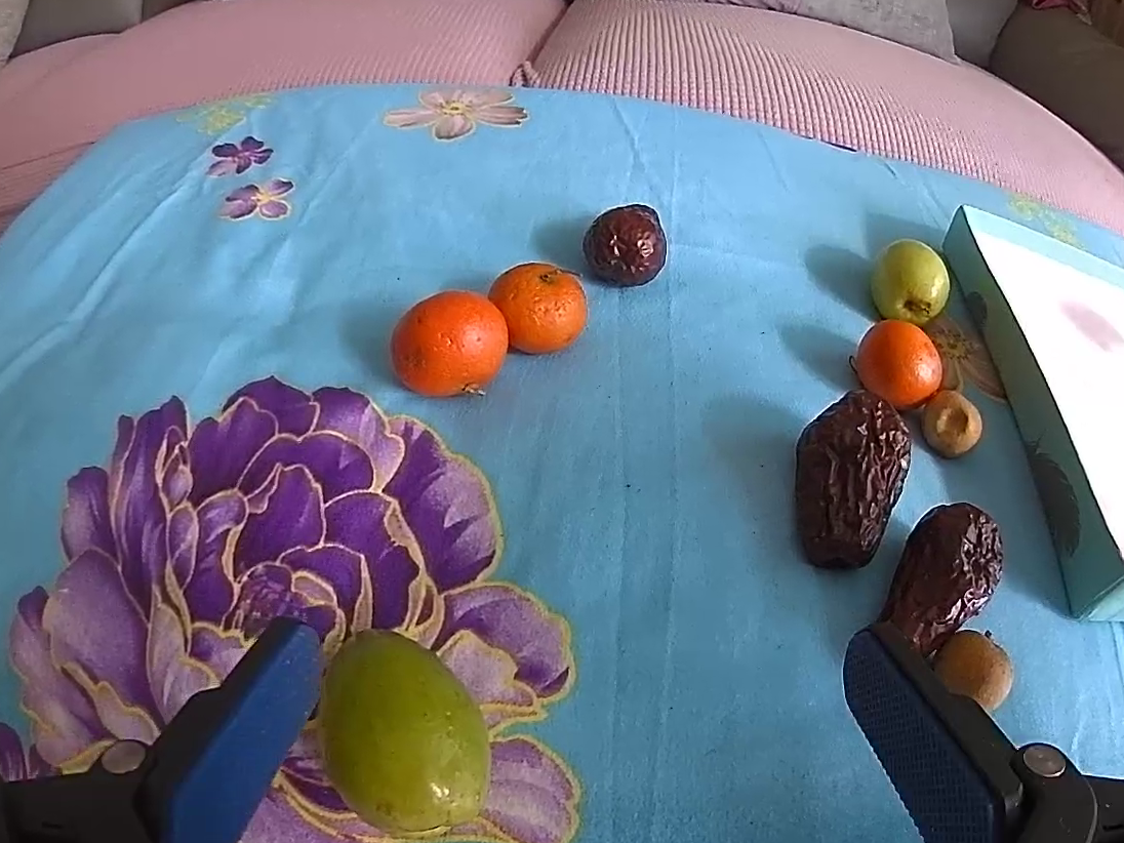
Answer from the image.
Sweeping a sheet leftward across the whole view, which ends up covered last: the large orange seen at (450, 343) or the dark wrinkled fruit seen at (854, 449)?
the large orange
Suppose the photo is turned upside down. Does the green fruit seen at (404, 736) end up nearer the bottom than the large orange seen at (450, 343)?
no
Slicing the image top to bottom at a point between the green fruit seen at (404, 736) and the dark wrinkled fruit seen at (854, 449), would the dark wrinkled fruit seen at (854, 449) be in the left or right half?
right
